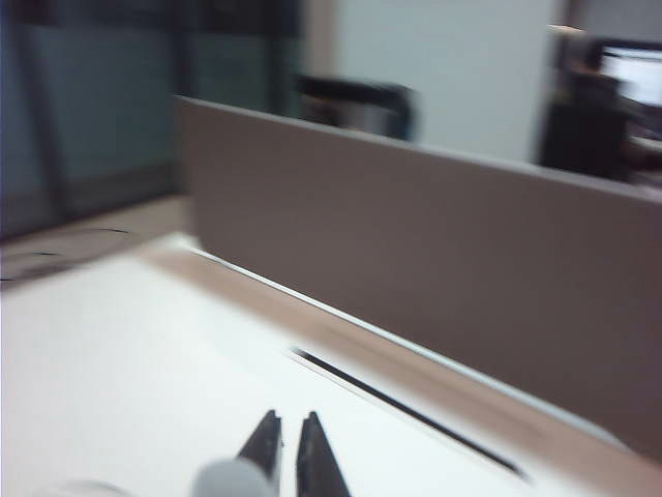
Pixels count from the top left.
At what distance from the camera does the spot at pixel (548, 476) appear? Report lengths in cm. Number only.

60.1

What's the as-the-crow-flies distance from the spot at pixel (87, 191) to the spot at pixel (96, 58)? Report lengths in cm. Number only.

80.4

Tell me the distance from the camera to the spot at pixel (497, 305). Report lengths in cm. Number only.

68.7

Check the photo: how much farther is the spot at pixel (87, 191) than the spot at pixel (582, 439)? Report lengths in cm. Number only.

232.3

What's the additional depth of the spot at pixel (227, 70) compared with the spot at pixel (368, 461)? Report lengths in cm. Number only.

299.6

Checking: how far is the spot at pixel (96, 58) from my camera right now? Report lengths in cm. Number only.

284.6

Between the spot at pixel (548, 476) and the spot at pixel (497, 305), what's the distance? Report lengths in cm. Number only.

22.6

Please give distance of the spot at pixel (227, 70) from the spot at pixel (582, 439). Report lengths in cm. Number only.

355.1

